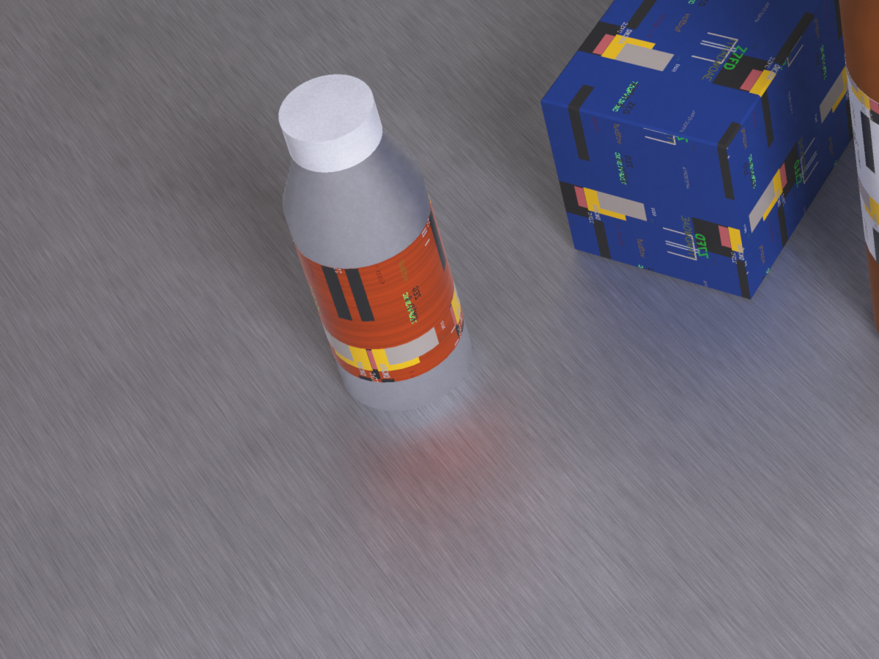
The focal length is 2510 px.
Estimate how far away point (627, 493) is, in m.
0.800
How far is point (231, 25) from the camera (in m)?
0.996
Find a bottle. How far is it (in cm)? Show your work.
Position in the image: (371, 248)
Edges: (301, 264), (435, 219)
Size in pixels = sqrt((435 - 301)^2 + (264 - 219)^2) = 141 px
True size ≈ 4.5 cm
Depth = focal length * true size / size in pixels = 2510 * 4.5 / 141 = 80.1 cm
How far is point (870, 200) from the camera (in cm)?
77.0
